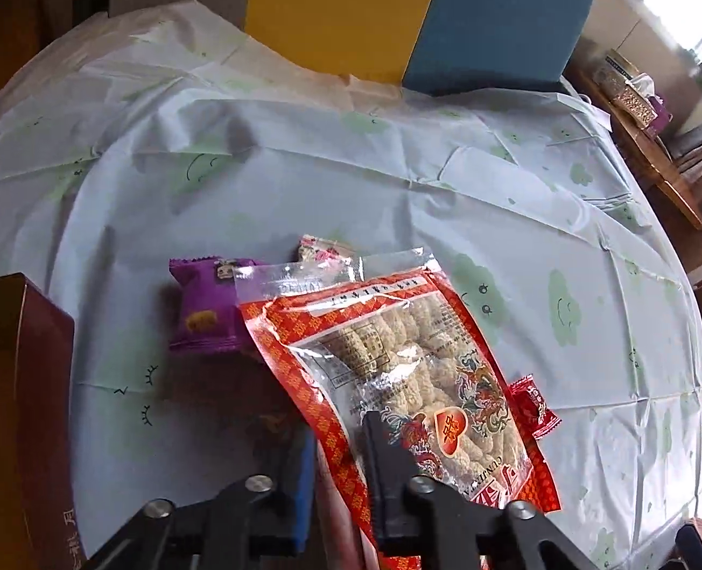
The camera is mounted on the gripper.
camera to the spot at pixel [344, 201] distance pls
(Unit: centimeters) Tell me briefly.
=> The depth of the spot at pixel [344, 201] is 22.1 centimeters.
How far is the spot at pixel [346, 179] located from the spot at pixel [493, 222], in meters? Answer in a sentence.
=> The distance of the spot at pixel [346, 179] from the spot at pixel [493, 222] is about 0.125 meters.
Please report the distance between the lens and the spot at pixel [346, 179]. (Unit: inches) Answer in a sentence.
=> In camera coordinates, the spot at pixel [346, 179] has a depth of 9.0 inches.
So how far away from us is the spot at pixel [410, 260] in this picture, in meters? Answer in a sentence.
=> The z-distance from the camera to the spot at pixel [410, 260] is 0.215 meters.
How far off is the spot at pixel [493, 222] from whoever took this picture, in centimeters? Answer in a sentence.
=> The spot at pixel [493, 222] appears at a camera distance of 25.4 centimeters.
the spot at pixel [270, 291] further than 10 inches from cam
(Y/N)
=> N
